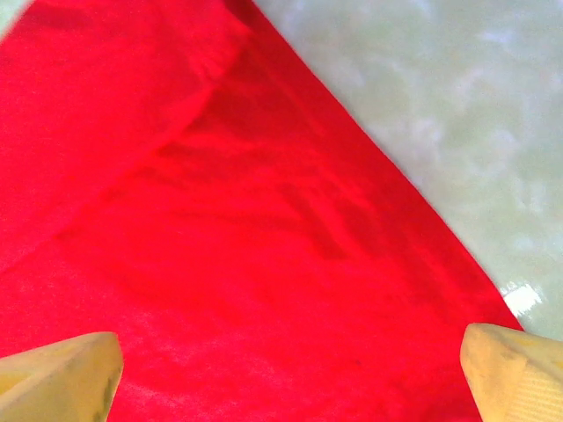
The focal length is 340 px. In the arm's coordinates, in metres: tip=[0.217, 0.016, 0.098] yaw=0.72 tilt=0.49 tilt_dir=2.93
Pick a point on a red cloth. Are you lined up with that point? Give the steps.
Red cloth: at (198, 207)
Where the gripper would land: (340, 274)
Gap right in the picture: about -0.080 m
Gap up in the picture: about 0.035 m
Picture right, in the arm's axes = (cos(yaw), sin(yaw)) = (cos(0.72), sin(0.72)) = (0.752, 0.659)
Picture up, in the arm's axes = (-sin(yaw), cos(yaw)) = (-0.659, 0.752)
Move = gap right * picture right + gap up * picture up = -0.080 * (0.752, 0.659) + 0.035 * (-0.659, 0.752) = (-0.083, -0.026) m
Goal = tip + move = (0.217, 0.016) + (-0.083, -0.026) = (0.134, -0.010) m
Distance to move = sqrt((-0.083)^2 + (-0.026)^2) = 0.087 m
Lined up (within 0.02 m)? 0.087 >= 0.02, so no
